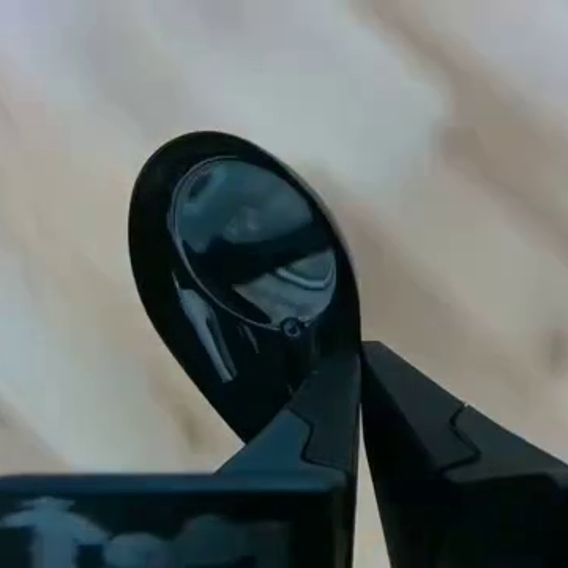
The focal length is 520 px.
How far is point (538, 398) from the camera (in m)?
0.154
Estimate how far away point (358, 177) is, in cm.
15.7
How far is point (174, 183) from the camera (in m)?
0.108
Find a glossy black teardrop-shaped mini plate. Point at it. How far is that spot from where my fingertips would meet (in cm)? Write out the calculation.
Where the fingertips would meet: at (371, 367), depth: about 10.9 cm
Glossy black teardrop-shaped mini plate: at (245, 278), depth: about 10.9 cm
Ahead = object depth - fingertip depth = 10.9 - 10.9 = 0.0 cm
Right of the fingertips: about -2.7 cm
Down from the fingertips: about -1.9 cm
Straight-line distance = sqrt(ahead^2 + right^2 + down^2) = sqrt(0.0^2 + (-2.7)^2 + (-1.9)^2) = 3.3 cm
